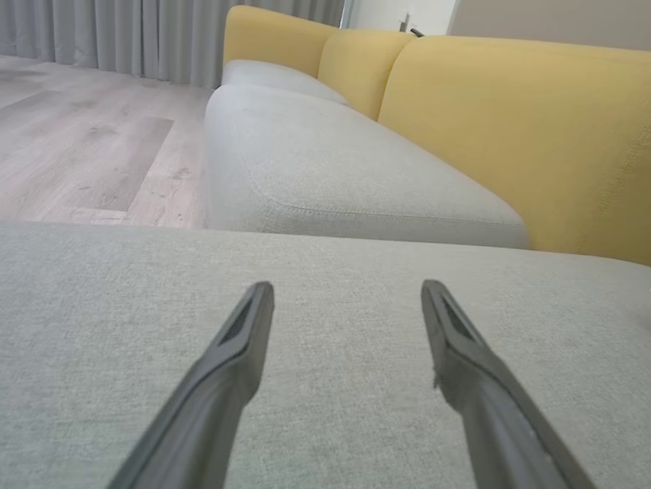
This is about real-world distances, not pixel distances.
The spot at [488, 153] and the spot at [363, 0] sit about 2437 mm from each other.
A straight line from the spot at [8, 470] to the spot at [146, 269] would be 146 mm long.
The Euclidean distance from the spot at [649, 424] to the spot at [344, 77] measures 2059 mm.
